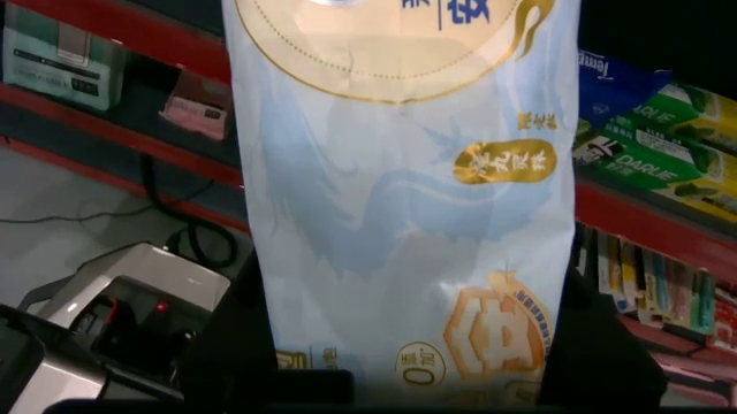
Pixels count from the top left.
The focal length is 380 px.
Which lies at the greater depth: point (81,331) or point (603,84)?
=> point (81,331)
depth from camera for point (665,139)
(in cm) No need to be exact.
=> 32
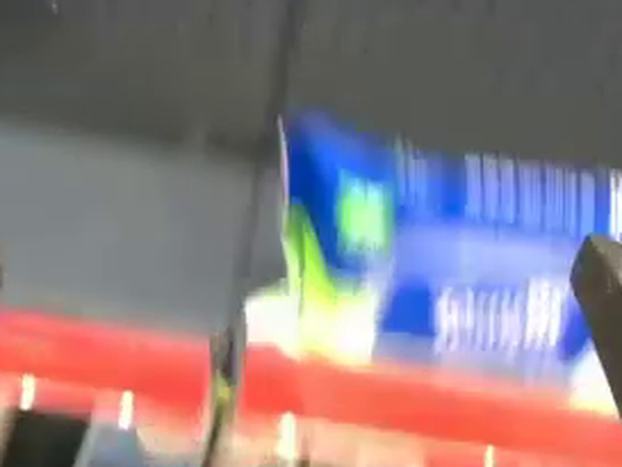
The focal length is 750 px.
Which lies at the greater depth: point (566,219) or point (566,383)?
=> point (566,383)
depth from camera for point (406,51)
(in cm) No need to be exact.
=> 59
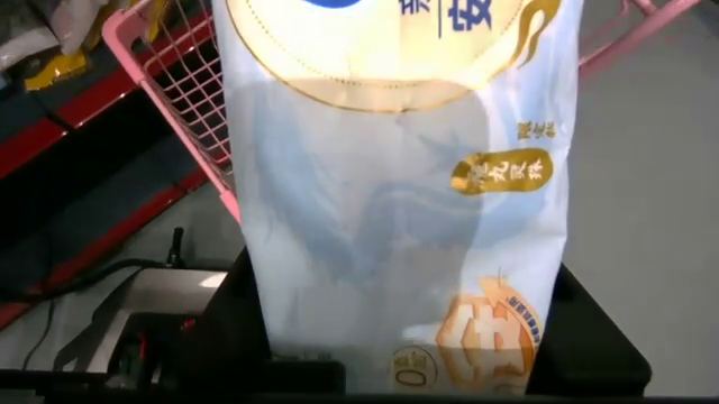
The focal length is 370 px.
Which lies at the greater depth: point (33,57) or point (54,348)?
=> point (54,348)
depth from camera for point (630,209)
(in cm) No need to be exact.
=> 109
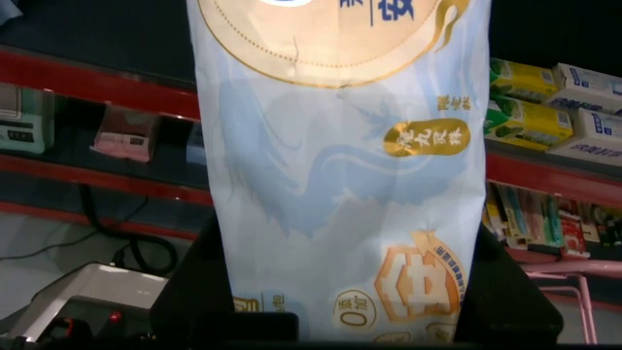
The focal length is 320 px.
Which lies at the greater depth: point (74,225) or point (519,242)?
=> point (74,225)
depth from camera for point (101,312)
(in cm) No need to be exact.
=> 90
